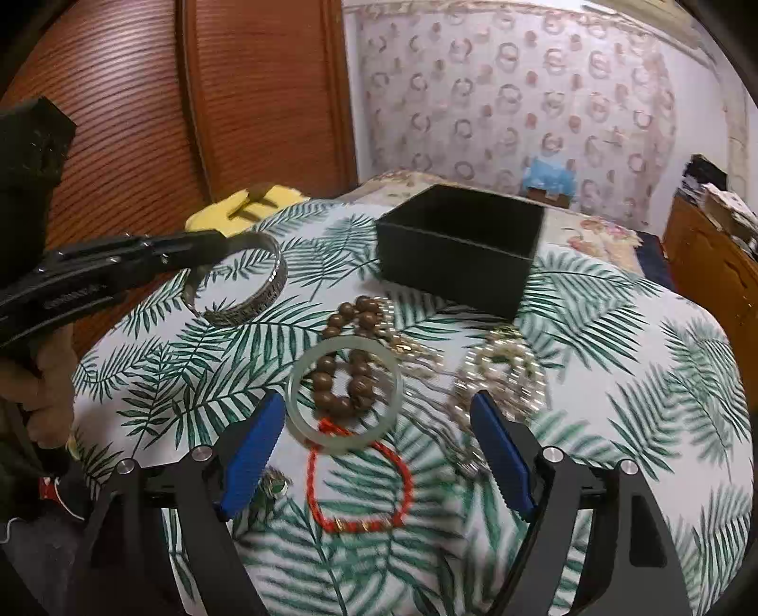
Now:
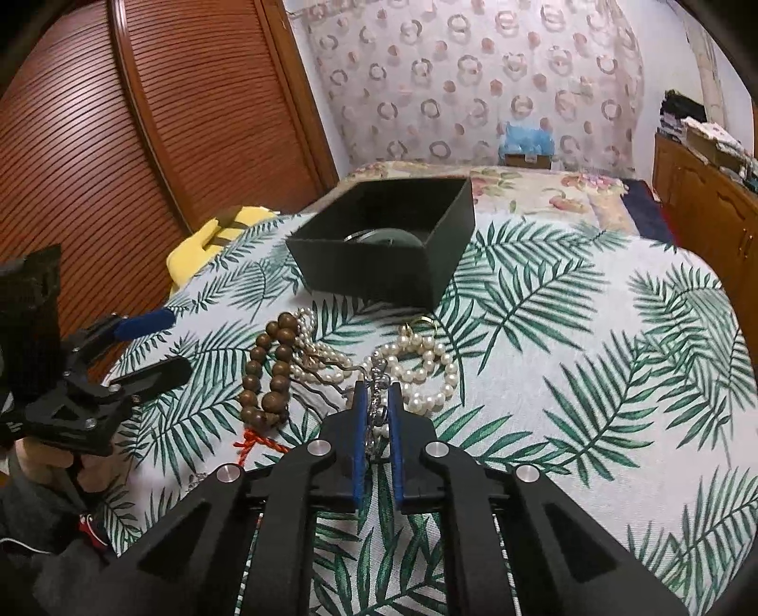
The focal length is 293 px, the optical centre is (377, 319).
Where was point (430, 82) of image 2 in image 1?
[469, 103]
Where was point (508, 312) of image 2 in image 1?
[574, 333]
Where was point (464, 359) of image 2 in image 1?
[546, 369]
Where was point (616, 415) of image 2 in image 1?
[657, 429]
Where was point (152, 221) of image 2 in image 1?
[176, 180]
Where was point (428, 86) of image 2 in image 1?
[465, 106]
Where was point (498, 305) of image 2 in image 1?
[566, 326]
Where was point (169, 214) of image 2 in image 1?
[194, 177]
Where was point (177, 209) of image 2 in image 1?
[204, 173]
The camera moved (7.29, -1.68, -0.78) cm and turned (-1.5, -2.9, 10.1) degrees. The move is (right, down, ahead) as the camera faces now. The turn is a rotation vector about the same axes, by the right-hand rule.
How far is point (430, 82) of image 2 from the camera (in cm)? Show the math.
Match in image 1: (469, 103)
Lens distortion: too large to triangulate
Depth ≈ 145.7 cm
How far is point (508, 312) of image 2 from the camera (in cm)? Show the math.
Match in image 1: (574, 333)
Lens distortion: too large to triangulate
Depth ≈ 19.3 cm
